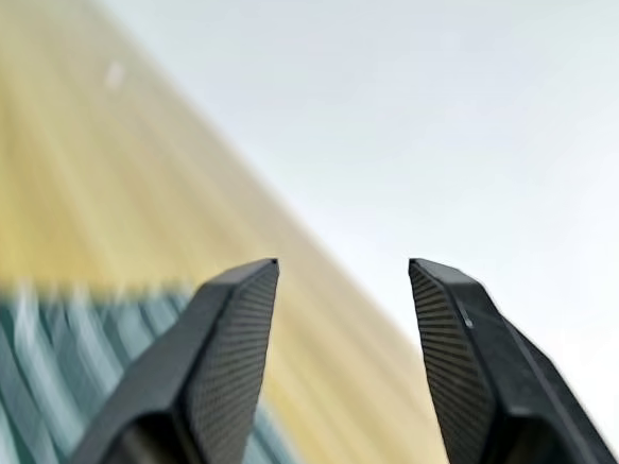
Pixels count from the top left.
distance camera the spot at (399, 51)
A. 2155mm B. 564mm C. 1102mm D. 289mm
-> B
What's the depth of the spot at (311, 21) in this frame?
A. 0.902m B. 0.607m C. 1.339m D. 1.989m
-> B
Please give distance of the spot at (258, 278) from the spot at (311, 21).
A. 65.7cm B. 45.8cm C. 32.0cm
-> A
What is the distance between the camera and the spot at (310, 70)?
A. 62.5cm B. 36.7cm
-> A
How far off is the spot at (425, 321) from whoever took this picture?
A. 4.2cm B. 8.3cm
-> B
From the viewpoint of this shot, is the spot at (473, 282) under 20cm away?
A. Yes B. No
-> A
